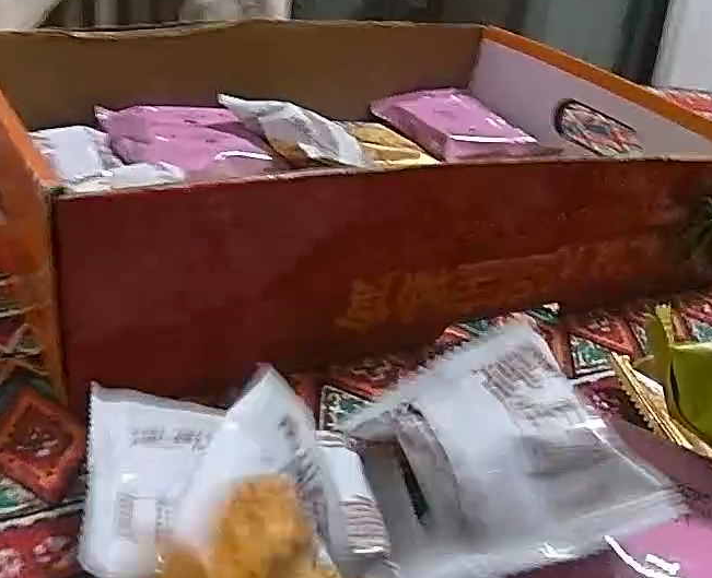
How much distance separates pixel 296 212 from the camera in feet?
0.726

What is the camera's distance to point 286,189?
8.48 inches

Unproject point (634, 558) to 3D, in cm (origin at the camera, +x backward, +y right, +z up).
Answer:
(-17.4, 6.5, -6.0)

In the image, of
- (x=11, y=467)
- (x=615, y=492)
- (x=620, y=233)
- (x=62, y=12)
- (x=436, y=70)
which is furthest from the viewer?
(x=62, y=12)

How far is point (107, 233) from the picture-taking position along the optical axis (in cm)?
19.5

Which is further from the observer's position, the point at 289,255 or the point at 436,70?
the point at 436,70

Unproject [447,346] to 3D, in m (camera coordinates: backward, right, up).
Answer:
(-0.281, 0.032, -0.020)

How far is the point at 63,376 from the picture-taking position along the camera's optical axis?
0.213m

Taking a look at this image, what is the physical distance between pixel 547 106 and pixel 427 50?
0.266 ft

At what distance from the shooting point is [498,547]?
6.24 inches

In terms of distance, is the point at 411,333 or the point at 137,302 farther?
the point at 411,333

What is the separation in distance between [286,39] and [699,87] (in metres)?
2.723

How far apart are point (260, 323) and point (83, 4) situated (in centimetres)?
101.8

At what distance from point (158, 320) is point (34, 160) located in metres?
0.055

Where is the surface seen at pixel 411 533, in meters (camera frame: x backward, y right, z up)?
(-0.164, 0.012, -0.050)

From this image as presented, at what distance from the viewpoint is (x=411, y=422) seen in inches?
7.16

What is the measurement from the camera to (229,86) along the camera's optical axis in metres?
0.432

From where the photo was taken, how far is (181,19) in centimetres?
115.8

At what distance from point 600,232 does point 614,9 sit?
260.6 cm

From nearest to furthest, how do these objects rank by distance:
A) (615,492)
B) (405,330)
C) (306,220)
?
(615,492)
(306,220)
(405,330)

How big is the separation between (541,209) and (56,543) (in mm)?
187

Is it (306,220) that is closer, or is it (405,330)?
(306,220)

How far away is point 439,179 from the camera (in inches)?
9.51
